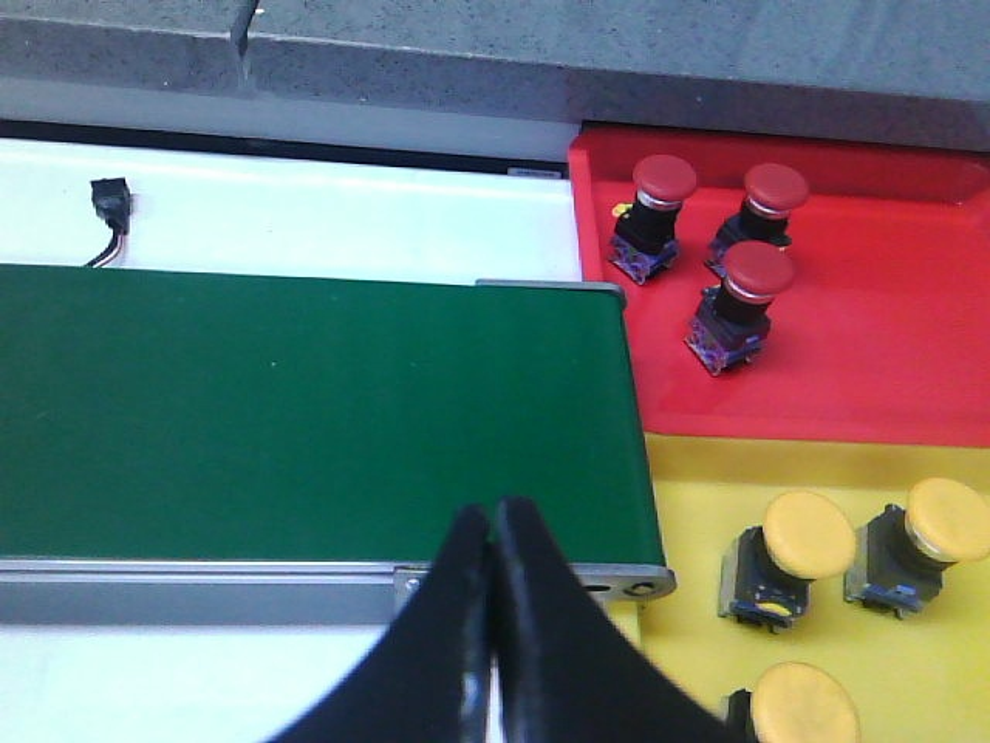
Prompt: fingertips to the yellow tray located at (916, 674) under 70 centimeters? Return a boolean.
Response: true

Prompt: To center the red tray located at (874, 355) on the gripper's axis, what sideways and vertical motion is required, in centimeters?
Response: 23.1 centimeters right, 9.6 centimeters down

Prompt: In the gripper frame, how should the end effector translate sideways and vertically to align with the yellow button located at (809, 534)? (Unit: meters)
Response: 0.125 meters right, 0.107 meters down

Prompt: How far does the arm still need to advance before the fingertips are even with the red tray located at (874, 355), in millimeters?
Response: 347 millimeters

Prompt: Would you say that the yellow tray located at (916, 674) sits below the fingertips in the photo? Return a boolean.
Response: true

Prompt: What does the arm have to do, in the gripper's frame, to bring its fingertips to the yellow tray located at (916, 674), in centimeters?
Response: 19.3 centimeters right, 19.3 centimeters down, 18.5 centimeters forward

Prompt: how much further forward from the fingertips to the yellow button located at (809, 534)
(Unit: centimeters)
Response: 16.8 centimeters

